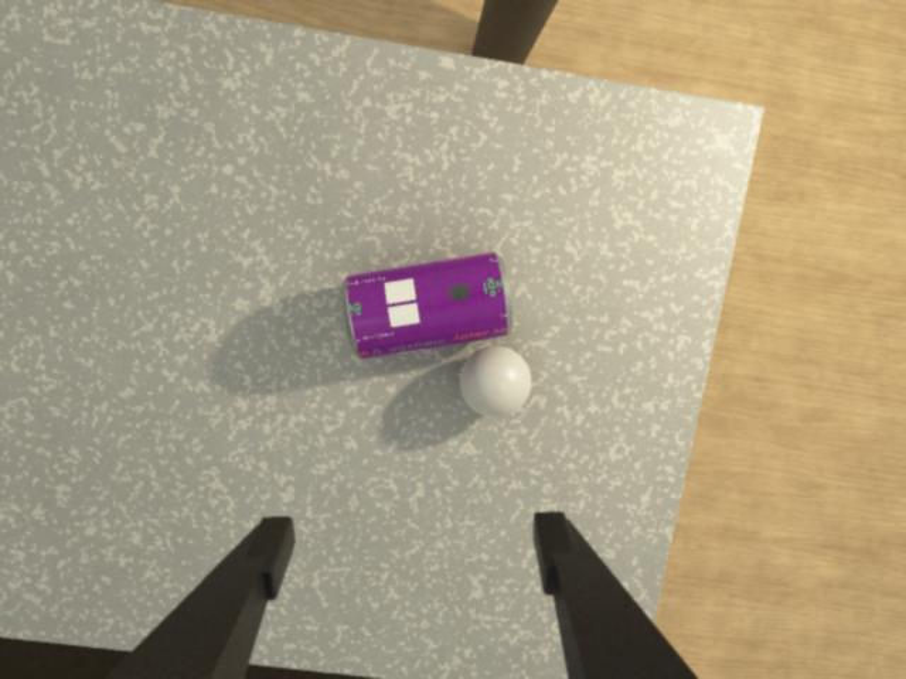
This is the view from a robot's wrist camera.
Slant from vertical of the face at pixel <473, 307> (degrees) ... 84 degrees
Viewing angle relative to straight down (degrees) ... 9 degrees
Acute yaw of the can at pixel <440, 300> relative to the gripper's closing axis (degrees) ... 8 degrees
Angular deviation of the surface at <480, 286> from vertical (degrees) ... 71 degrees
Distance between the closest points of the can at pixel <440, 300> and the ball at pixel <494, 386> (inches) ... 0.3 inches
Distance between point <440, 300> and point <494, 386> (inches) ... 3.1 inches
